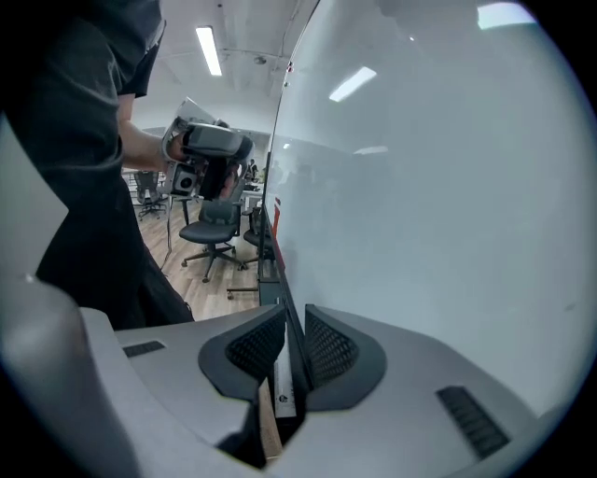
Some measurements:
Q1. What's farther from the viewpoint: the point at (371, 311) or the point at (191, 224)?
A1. point at (191, 224)

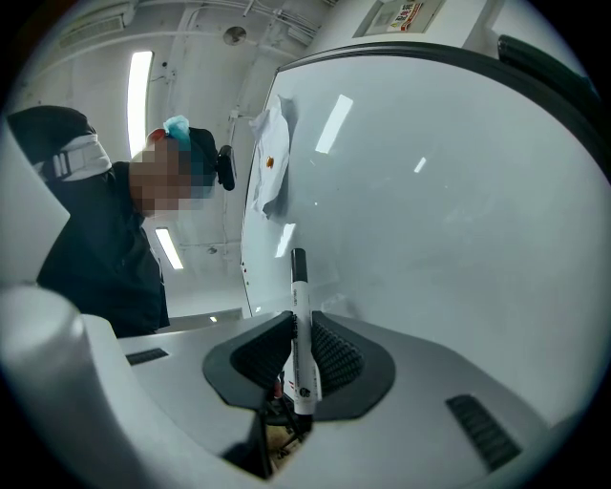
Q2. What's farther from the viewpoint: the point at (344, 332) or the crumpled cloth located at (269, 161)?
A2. crumpled cloth located at (269, 161)

